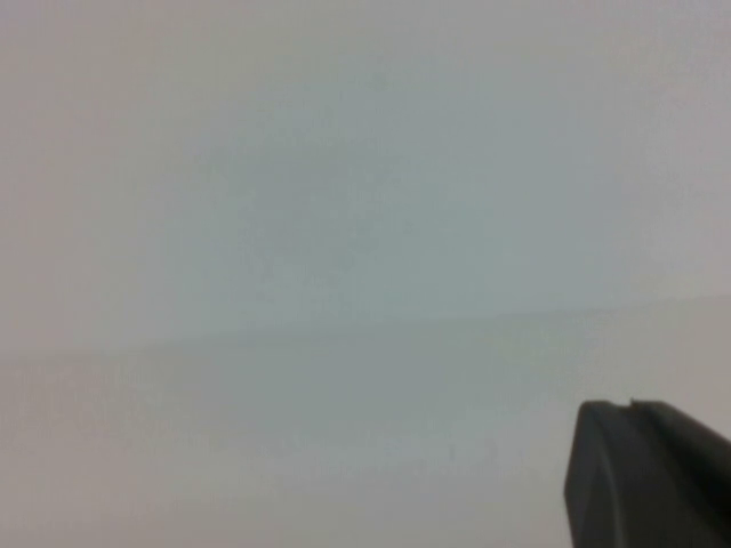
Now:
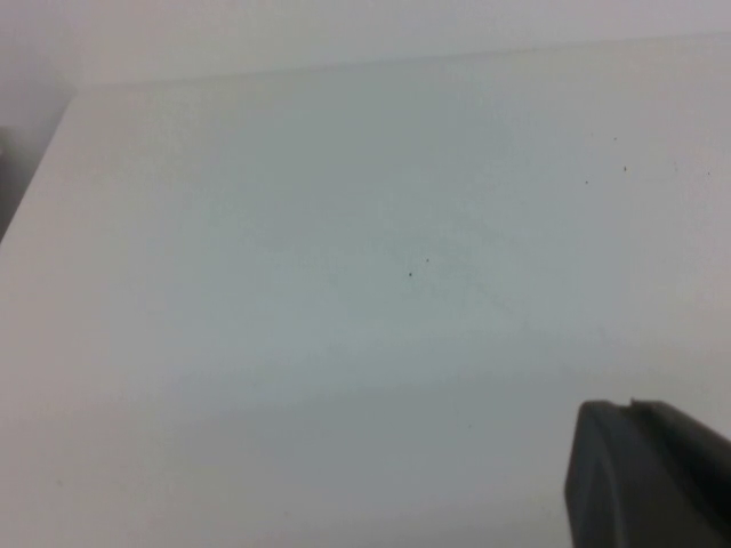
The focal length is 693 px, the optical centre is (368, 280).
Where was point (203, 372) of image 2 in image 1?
out of view
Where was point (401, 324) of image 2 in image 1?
out of view
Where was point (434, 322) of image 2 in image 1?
out of view
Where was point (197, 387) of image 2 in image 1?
out of view
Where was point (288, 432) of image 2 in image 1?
out of view
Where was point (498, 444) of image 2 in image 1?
out of view
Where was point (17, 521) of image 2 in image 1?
out of view
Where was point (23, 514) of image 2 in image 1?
out of view
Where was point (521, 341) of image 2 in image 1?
out of view
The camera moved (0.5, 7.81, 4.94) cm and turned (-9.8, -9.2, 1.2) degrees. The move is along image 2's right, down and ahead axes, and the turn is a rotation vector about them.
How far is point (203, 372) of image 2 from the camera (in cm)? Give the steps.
In image 1: out of view, so can't triangulate
Depth ≈ 30.3 cm
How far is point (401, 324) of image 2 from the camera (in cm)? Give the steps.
In image 1: out of view, so can't triangulate
Depth ≈ 31.5 cm
